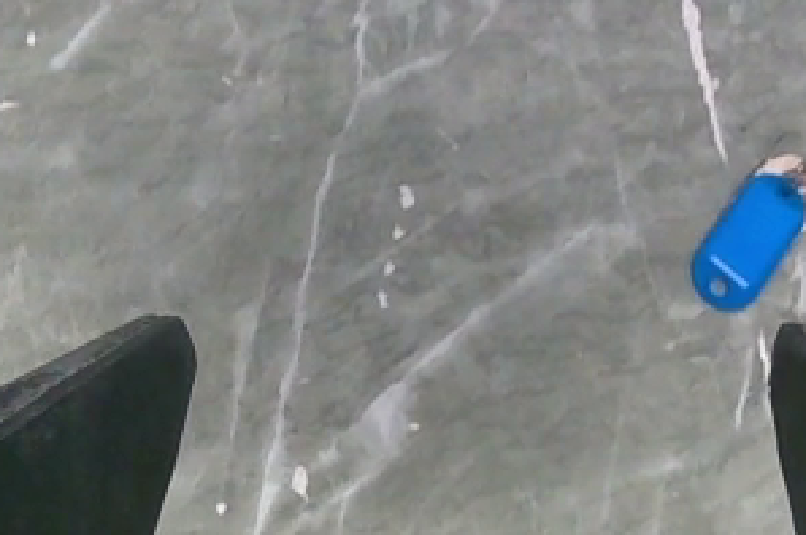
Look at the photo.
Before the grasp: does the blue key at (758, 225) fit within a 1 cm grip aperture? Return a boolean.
False
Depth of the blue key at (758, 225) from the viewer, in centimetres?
32.0 cm.
